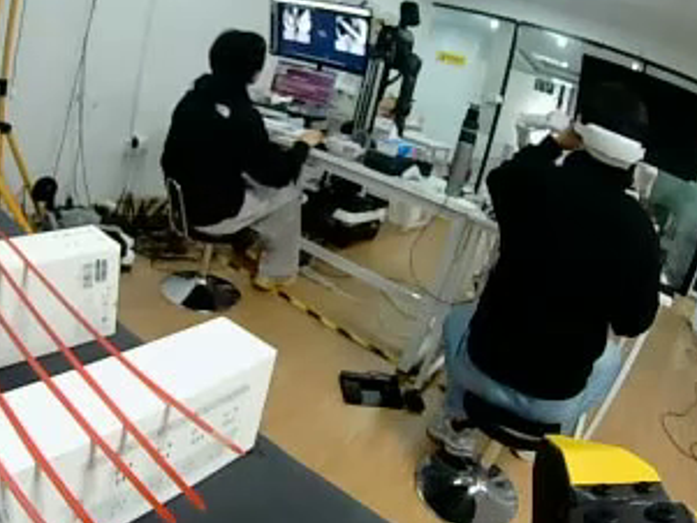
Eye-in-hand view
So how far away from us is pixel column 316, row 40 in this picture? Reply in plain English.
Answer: The depth is 238 cm.
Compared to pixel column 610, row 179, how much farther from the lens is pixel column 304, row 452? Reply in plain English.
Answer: 41 cm behind.
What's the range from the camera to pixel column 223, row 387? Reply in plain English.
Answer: Roughly 33 cm from the viewpoint.
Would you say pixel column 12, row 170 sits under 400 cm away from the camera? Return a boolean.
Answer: True
